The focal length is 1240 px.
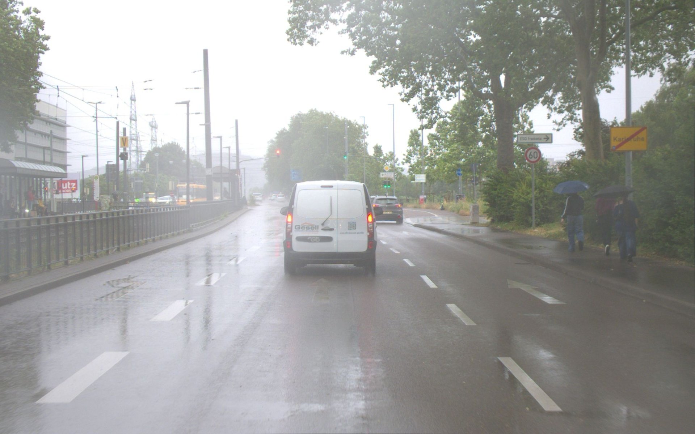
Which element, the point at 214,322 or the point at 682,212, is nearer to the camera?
the point at 214,322

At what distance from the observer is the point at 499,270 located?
2420 centimetres

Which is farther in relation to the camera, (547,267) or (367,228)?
(547,267)

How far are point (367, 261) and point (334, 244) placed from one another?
713 mm

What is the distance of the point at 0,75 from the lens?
74713 millimetres

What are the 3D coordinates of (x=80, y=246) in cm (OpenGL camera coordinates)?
(-514, -66, -2407)

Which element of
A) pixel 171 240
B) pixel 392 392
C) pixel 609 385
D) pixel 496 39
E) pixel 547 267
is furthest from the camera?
pixel 496 39

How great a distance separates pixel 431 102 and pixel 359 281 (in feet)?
123

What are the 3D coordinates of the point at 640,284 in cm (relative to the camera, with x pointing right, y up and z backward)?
(460, -111, -1927)

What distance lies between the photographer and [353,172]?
22543 millimetres

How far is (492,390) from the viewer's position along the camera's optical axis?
8.62 meters

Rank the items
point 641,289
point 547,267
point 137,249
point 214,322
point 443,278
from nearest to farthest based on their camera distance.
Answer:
point 214,322, point 641,289, point 443,278, point 547,267, point 137,249

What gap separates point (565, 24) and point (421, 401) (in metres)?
34.0

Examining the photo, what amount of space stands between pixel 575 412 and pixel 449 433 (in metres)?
1.07

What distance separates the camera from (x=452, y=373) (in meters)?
9.33

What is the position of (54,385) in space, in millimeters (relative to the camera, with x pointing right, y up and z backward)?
(-1959, -1159, -8346)

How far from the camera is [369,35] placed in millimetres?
50632

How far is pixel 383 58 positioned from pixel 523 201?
8309mm

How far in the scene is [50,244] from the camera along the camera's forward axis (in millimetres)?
21564

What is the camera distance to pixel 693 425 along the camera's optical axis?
286 inches

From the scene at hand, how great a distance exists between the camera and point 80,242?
24047mm

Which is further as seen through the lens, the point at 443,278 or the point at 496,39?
the point at 496,39

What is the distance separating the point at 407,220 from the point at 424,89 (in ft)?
25.6
